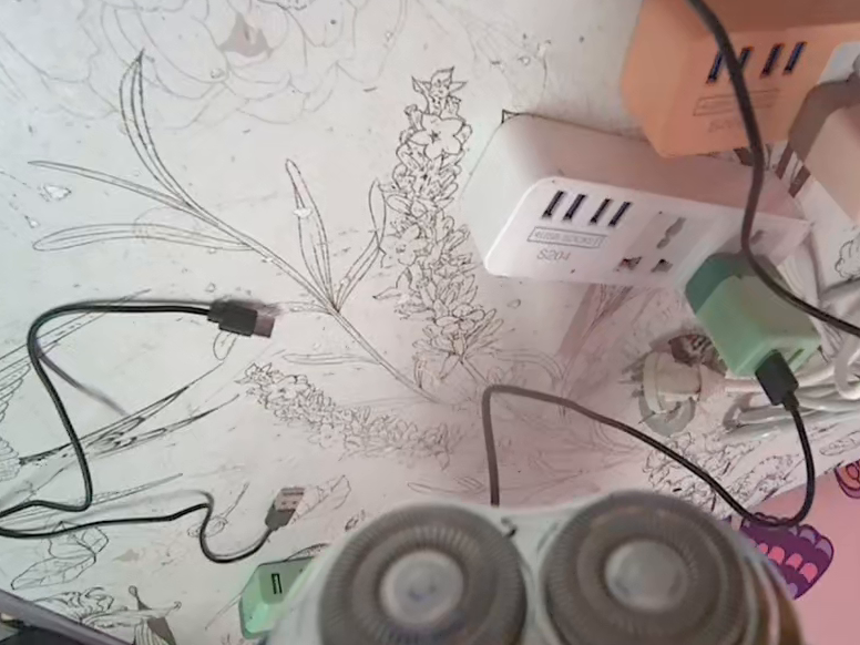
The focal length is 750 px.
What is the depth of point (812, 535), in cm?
79.8
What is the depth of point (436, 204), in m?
0.289
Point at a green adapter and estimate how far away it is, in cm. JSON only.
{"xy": [754, 325], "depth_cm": 30.7}
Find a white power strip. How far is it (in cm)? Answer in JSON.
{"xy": [576, 205], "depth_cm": 27.1}
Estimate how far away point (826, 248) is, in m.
0.428
